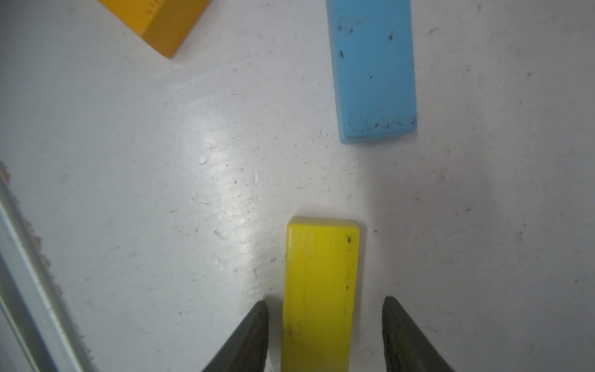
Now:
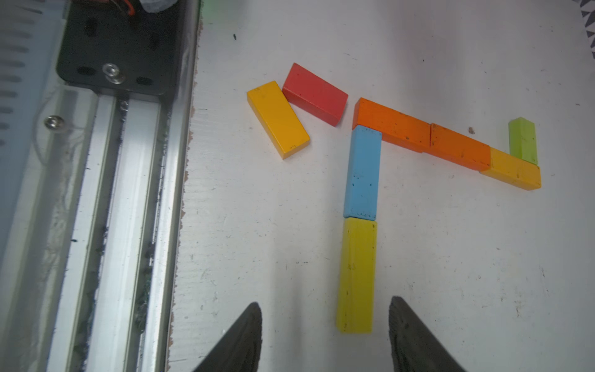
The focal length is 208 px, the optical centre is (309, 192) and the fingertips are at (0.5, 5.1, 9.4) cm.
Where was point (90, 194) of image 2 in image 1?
out of view
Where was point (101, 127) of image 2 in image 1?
out of view
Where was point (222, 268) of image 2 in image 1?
[147, 305]
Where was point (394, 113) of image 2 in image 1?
out of view
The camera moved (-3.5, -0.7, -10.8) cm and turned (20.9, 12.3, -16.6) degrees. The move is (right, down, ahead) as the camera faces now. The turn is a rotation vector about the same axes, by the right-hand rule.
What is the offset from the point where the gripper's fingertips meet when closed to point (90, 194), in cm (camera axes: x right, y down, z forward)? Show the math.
Same point in image 1: out of view, so can't triangulate
Depth by eye ≈ 14.8 cm
Right of the camera = (x - centre x) * depth / focal length = (90 - 309) * 14.8 / 208 = -15.6 cm
Down from the camera = (y - centre y) * depth / focal length = (194 - 192) * 14.8 / 208 = 0.1 cm
Offset = (right, down, depth) - fingertips = (-15.6, 0.1, 14.8) - (0.5, 5.1, 9.4) = (-16.1, -5.0, 5.4) cm
Is that point where the fingertips would close? no
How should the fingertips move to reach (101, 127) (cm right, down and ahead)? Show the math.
Same point in image 1: out of view, so can't triangulate
Depth by eye ≈ 15.8 cm
Right of the camera ≈ -15.9 cm
Down from the camera ≈ -4.6 cm
Offset = (right, down, depth) - fingertips = (-15.9, -4.6, 15.8) - (0.5, 5.1, 9.4) = (-16.4, -9.7, 6.4) cm
Is that point where the fingertips would close? no
